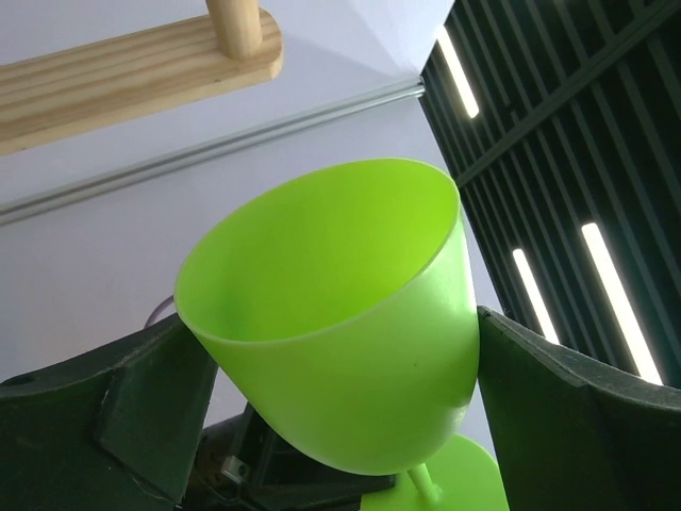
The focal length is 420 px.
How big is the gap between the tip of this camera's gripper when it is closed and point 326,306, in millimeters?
15

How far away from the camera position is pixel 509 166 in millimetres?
2476

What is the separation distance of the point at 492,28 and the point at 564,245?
121.0 cm

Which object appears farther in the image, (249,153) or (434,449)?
(249,153)

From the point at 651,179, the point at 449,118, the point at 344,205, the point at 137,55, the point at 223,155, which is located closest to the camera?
the point at 344,205

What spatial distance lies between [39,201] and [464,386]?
91.4 cm

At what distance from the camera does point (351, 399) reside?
0.333 feet

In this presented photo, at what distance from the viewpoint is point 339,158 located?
34.43 inches

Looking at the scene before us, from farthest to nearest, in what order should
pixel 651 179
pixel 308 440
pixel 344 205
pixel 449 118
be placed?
pixel 449 118
pixel 651 179
pixel 344 205
pixel 308 440

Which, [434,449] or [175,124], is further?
[175,124]

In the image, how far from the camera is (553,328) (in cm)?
261.3

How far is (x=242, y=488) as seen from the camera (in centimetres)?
24.0

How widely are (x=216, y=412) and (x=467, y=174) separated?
8.339 feet

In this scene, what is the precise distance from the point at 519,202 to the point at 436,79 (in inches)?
42.41

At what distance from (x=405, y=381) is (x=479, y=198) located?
9.856 ft

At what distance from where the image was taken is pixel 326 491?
22.3 cm

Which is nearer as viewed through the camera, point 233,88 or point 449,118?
point 233,88

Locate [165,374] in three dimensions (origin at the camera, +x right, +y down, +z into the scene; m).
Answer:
(-0.045, 0.029, 0.103)

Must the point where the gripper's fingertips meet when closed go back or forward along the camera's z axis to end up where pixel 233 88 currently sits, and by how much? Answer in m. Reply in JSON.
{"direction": "forward", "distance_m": 0.123}

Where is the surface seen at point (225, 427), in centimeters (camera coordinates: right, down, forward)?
(-8.8, 12.2, 29.9)

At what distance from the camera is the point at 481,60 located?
2351 millimetres

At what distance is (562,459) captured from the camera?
0.277 ft

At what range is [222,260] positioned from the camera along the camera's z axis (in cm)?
13.9

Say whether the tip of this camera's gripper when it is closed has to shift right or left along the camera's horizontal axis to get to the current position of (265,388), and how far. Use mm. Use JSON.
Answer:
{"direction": "left", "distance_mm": 19}

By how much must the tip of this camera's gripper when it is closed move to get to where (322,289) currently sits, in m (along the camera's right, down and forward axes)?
(-0.009, -0.007, 0.012)

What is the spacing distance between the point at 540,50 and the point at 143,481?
2.33 metres

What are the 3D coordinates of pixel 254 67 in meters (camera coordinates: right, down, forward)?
(-0.059, -0.122, 0.263)
